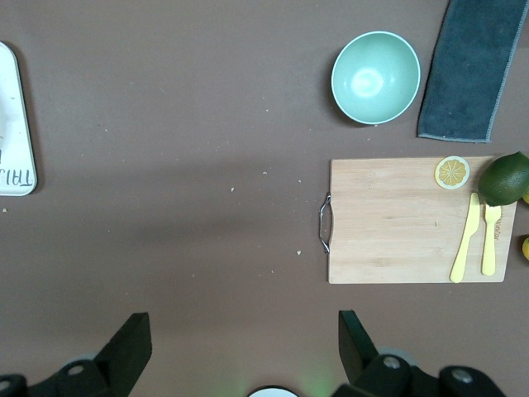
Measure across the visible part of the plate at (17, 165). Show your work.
Actual span: about 22.3 cm
Edges: (18, 70), (18, 195)
Span in pixels = 195 - 70 = 125 px
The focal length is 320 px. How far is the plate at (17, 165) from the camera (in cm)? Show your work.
Depth = focal length * actual span / span in pixels = 320 * 22.3 / 125 = 57.1 cm
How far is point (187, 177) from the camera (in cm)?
58.0
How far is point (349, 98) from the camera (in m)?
0.52
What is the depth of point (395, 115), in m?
0.49
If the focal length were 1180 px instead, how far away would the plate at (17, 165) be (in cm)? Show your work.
Depth = focal length * actual span / span in pixels = 1180 * 22.3 / 125 = 210.5 cm
